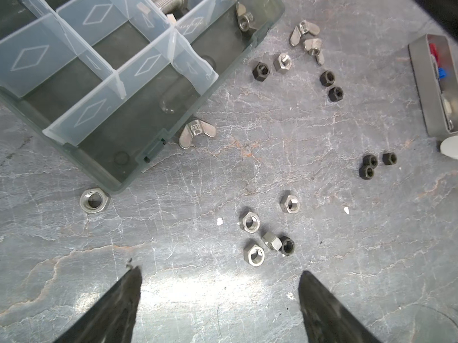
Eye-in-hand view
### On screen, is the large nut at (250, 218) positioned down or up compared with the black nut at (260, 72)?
down

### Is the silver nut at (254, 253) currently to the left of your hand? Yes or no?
No

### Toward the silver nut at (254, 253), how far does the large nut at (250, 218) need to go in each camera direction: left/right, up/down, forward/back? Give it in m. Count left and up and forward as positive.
[-0.004, -0.042, -0.003]

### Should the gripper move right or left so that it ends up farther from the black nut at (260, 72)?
left

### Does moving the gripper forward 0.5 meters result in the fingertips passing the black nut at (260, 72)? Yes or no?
Yes

